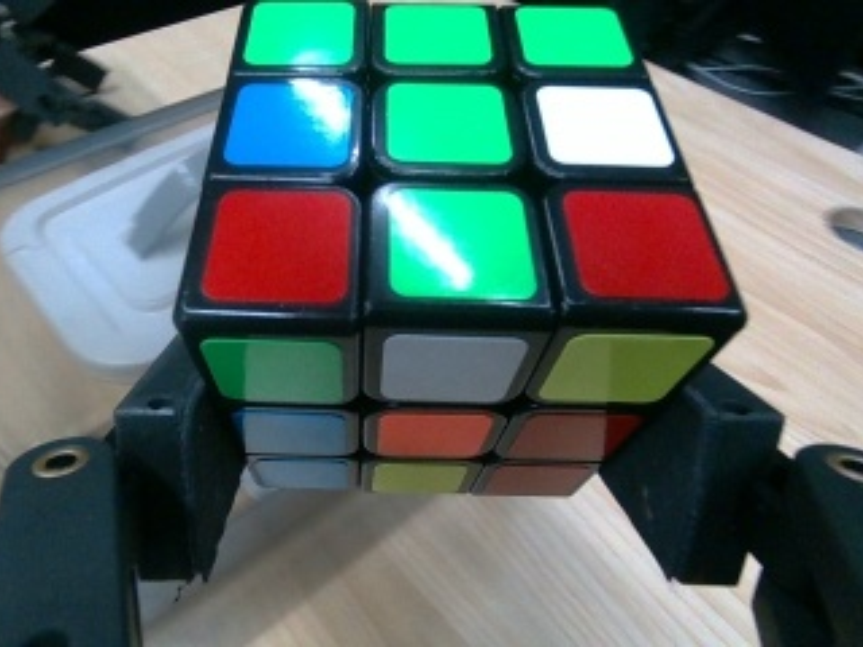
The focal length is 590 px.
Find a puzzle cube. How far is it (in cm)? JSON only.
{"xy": [449, 230], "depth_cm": 6.5}
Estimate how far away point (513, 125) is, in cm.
7.3
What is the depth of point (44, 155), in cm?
42.1
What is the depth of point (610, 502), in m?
0.257
